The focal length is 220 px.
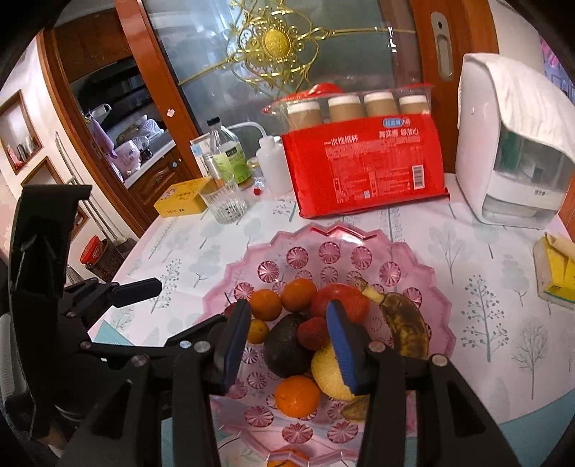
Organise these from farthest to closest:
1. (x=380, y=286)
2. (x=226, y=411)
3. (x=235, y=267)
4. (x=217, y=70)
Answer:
(x=217, y=70) → (x=235, y=267) → (x=380, y=286) → (x=226, y=411)

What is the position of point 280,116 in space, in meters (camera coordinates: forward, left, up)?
(0.328, 0.014, 0.222)

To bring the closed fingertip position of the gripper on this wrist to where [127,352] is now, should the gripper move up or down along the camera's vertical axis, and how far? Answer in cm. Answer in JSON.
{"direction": "down", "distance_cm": 2.1}

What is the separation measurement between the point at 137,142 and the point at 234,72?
120.9cm

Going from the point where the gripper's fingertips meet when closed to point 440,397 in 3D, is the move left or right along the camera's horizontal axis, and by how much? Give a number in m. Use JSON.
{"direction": "right", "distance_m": 0.047}

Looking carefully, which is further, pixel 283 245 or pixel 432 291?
pixel 283 245

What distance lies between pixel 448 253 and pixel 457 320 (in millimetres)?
112

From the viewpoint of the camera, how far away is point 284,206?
1.480ft

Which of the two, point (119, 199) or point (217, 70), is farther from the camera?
point (119, 199)

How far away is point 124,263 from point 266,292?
1.627 ft

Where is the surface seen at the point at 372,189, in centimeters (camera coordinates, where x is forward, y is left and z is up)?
(33.5, -13.8, 9.4)

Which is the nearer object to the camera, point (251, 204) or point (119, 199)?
point (251, 204)

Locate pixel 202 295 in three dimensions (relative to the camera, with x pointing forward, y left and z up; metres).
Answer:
(0.351, 0.147, -0.083)

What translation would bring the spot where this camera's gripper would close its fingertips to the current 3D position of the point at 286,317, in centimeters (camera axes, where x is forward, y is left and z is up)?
(11.6, 0.3, -4.5)

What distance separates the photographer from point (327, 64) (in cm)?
34.3

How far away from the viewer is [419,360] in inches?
2.62

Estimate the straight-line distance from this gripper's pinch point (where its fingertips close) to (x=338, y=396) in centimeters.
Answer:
11.3

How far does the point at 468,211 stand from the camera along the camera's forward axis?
31.1 centimetres

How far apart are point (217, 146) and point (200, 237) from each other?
21.9cm

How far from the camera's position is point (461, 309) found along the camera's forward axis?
0.716 feet

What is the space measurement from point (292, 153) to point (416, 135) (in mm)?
212

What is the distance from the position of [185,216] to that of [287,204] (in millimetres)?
291

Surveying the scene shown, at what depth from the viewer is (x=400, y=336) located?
172 millimetres

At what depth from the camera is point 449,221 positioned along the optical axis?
0.311 m

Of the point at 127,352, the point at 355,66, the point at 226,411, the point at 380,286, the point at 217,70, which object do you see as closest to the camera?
the point at 127,352

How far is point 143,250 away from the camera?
502 millimetres

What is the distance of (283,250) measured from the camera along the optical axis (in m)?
0.297
